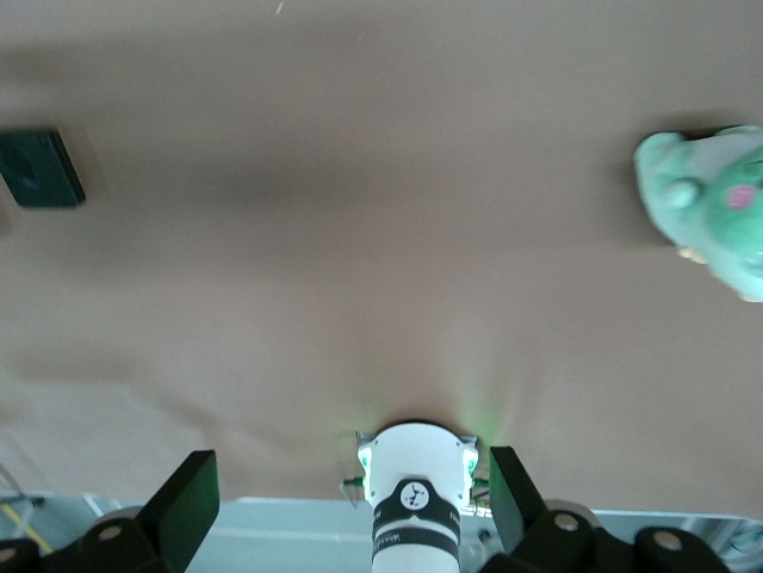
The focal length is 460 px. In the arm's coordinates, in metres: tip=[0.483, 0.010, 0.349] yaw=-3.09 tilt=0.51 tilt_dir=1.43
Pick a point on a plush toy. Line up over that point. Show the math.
Plush toy: at (708, 202)
Spot straight below the gripper: (406, 142)
Gap right in the picture ≈ 0.232 m
Gap up in the picture ≈ -0.003 m
Picture right, in the arm's axes = (cos(yaw), sin(yaw)) = (cos(-3.09), sin(-3.09)) = (-0.999, -0.052)
Picture up, in the arm's axes = (-sin(yaw), cos(yaw)) = (0.052, -0.999)
Move = gap right * picture right + gap up * picture up = 0.232 * (-0.999, -0.052) + (-0.003) * (0.052, -0.999) = (-0.232, -0.009) m
Target = tip + move = (0.483, 0.010) + (-0.232, -0.009) = (0.251, 0.001) m
Length of the move = sqrt((-0.232)^2 + (-0.009)^2) = 0.232 m
Lined up already (within 0.02 m)? 0.232 >= 0.02, so no
